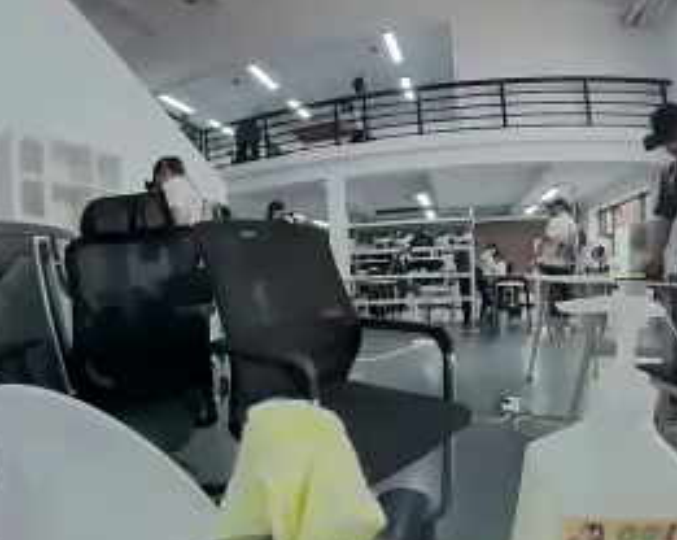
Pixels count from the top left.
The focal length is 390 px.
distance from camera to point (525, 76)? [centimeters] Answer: The range from the camera to point (525, 76) is 530.0cm.
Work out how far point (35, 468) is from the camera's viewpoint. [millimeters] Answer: Point (35, 468) lies at roughly 98mm from the camera.
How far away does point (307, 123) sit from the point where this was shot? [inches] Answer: Looking through the camera, point (307, 123) is about 247.7in away.
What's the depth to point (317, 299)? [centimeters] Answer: The camera is separated from point (317, 299) by 117.8cm.
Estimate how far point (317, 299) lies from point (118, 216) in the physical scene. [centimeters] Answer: Measured in 3D, the distance from point (118, 216) to point (317, 299) is 80.1cm.
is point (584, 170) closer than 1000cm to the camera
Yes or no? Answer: Yes
